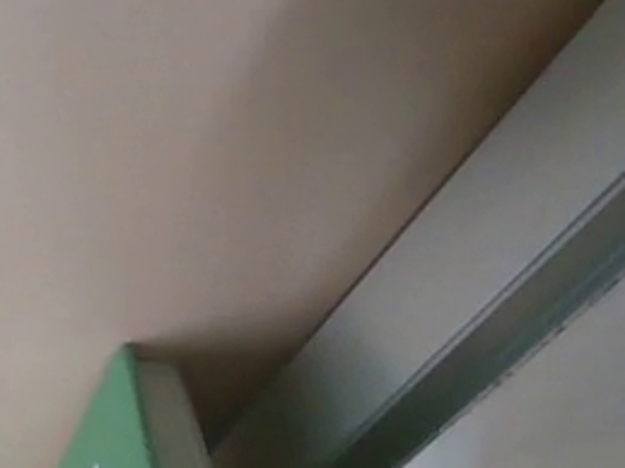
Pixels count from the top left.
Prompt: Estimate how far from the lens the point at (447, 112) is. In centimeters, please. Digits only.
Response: 12.6

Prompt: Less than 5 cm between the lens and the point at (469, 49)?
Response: No

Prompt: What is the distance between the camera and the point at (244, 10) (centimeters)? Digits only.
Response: 10.4

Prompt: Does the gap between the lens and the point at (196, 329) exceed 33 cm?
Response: No

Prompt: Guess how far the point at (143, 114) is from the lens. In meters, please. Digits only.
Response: 0.111

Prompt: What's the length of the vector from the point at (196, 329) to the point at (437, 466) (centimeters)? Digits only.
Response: 5.1

